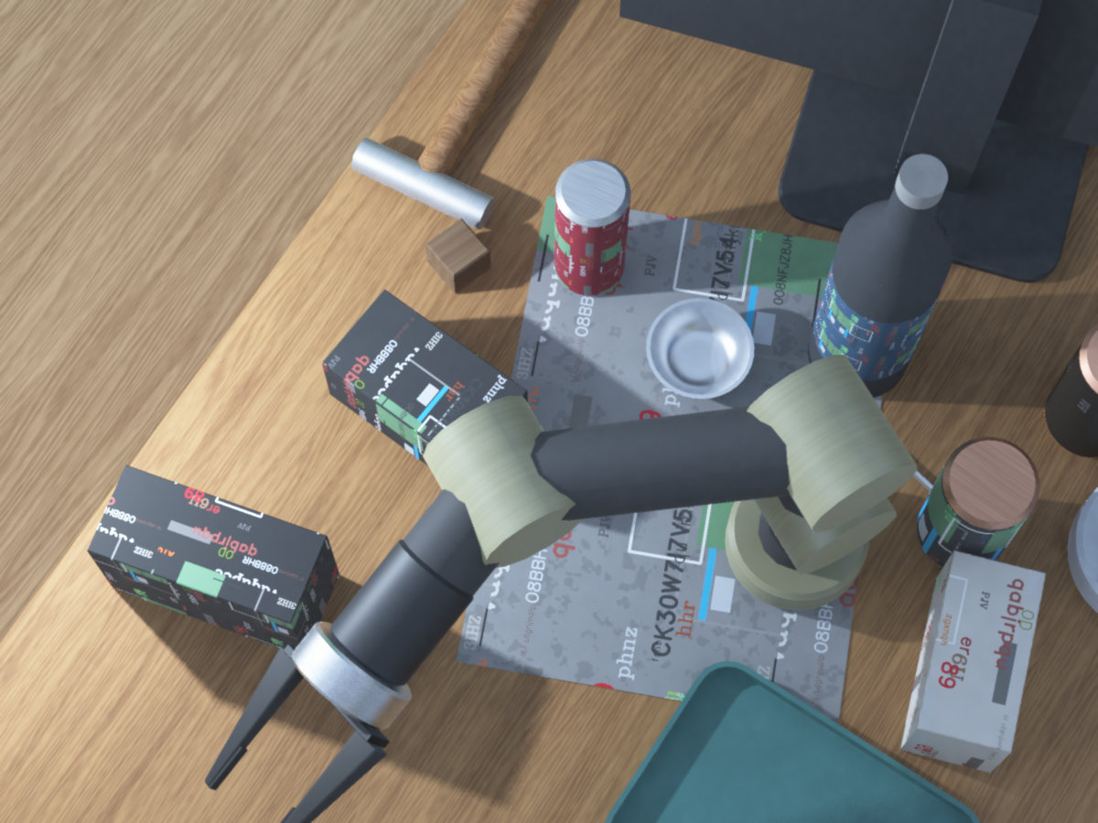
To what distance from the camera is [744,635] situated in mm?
1585

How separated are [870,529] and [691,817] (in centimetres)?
24.1

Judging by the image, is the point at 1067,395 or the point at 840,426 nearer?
the point at 840,426

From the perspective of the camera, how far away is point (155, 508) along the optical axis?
4.964 ft

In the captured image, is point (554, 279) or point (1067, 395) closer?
point (1067, 395)

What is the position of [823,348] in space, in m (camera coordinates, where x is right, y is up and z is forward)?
(0.198, 0.045, 1.603)

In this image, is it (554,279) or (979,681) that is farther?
(554,279)

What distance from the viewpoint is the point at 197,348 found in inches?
91.79

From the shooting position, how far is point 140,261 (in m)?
2.365

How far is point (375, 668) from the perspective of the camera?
55.52 inches

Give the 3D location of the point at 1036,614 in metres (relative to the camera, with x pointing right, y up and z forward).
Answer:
(0.333, -0.138, 1.514)

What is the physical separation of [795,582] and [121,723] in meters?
0.486

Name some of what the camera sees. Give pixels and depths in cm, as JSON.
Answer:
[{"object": "hammer", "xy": [455, 129], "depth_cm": 169.3}, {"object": "box", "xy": [974, 662], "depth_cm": 150.3}]

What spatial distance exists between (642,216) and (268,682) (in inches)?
18.78

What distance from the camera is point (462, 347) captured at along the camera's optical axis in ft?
5.204

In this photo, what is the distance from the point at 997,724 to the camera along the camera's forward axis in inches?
58.60

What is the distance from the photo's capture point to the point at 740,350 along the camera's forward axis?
1643mm

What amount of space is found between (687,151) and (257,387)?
14.89 inches
